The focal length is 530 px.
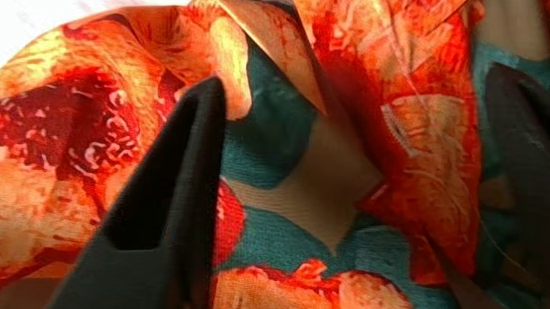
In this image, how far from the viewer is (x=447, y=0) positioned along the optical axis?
15.9cm

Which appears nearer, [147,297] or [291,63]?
[147,297]

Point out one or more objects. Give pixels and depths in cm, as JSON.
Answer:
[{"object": "shirt", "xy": [406, 56], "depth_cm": 16.5}]

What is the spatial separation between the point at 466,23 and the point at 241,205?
9.4 centimetres

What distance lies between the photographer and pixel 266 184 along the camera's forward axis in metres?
0.152

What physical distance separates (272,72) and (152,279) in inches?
3.60

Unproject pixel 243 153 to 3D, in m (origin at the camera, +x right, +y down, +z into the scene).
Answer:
(-0.009, -0.001, 0.152)

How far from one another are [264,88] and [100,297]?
9.1 centimetres

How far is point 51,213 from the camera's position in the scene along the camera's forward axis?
0.515 feet

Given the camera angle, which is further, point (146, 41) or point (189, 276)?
point (146, 41)

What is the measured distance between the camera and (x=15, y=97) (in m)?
0.163

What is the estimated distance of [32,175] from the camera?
158 millimetres

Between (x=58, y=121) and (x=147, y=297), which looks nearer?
(x=147, y=297)

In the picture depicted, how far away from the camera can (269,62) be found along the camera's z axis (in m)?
0.156

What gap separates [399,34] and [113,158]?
98 mm

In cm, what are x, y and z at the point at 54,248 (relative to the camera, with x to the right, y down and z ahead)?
(-6.2, 2.6, 15.5)

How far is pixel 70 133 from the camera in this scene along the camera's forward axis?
162 millimetres

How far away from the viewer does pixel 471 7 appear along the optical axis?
0.168m
